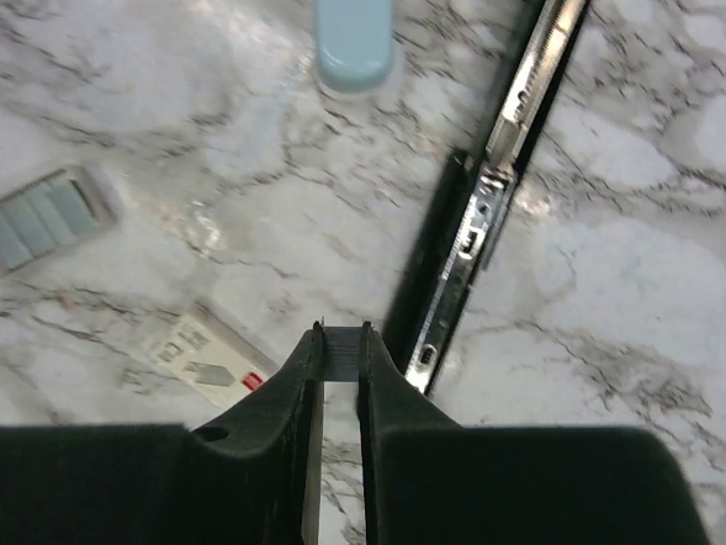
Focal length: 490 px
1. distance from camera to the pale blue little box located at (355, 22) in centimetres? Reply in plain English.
The camera is separated from the pale blue little box located at (355, 22) by 16.4 cm.
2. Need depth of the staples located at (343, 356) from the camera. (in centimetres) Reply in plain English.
From the lens, the staples located at (343, 356) is about 14.8 cm away.
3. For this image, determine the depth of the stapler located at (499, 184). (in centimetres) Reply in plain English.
From the lens, the stapler located at (499, 184) is about 20.6 cm away.
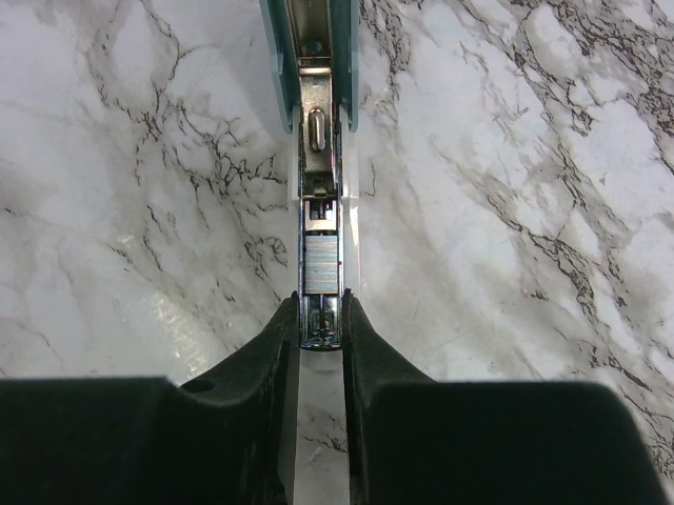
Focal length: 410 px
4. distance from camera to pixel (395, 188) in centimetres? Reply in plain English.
The camera is separated from pixel (395, 188) by 18.2 cm.
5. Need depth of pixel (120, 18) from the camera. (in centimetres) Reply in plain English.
From the lens, pixel (120, 18) is about 19.3 cm away.
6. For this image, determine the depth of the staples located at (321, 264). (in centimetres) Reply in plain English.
From the lens, the staples located at (321, 264) is about 15.6 cm away.
